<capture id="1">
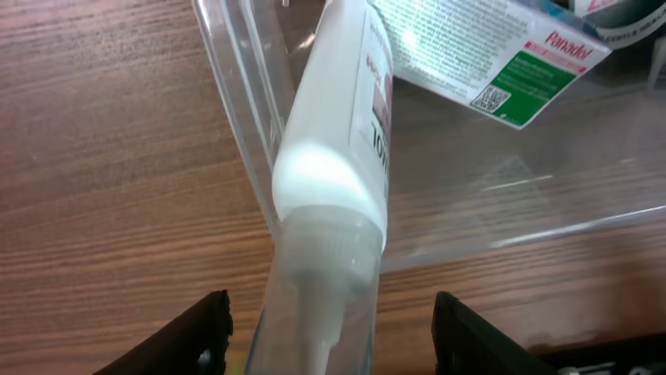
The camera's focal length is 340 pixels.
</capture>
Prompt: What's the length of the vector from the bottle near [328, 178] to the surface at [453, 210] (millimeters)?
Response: About 183 millimeters

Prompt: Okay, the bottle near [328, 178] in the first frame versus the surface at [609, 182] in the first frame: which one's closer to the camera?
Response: The bottle near [328, 178] in the first frame

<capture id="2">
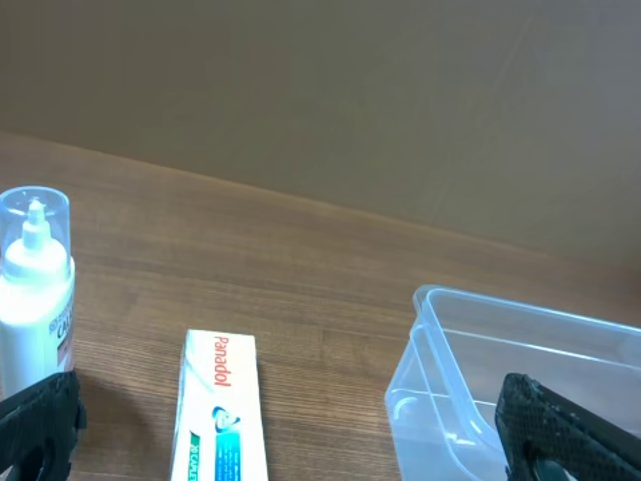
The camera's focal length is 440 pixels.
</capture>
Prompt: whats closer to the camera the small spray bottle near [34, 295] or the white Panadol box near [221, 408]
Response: The small spray bottle

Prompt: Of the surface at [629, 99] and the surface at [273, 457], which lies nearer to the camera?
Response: The surface at [273, 457]

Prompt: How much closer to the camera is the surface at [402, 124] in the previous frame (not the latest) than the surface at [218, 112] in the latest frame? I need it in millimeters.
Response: 344 millimeters

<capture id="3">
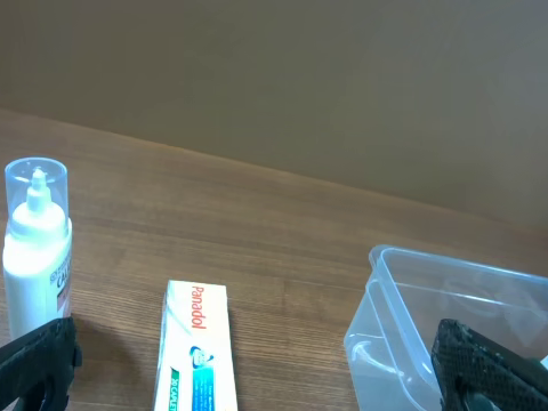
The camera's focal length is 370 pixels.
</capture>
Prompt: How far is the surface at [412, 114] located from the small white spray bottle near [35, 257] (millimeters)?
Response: About 552 millimeters

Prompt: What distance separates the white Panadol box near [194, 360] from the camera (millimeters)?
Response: About 247 millimeters

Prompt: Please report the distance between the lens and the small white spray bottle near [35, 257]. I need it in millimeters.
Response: About 192 millimeters

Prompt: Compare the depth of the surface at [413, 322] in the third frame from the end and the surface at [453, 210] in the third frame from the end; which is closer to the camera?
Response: The surface at [453, 210] in the third frame from the end

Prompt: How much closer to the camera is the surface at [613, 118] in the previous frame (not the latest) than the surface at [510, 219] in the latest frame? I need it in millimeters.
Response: 107 millimeters

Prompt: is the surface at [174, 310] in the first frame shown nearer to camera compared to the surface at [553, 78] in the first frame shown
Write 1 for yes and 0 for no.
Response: 0

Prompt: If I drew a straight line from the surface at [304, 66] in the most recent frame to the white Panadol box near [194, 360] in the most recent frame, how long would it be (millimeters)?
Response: About 435 millimeters

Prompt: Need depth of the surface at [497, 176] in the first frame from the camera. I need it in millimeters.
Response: About 233 millimeters

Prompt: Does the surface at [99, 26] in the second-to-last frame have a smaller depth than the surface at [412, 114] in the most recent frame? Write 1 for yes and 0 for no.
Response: 1

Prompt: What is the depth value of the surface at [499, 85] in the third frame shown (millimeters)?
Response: About 572 millimeters

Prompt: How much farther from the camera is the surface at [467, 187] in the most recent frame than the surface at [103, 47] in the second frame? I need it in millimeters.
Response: 165 millimeters

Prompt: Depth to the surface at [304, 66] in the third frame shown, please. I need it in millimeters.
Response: About 540 millimeters

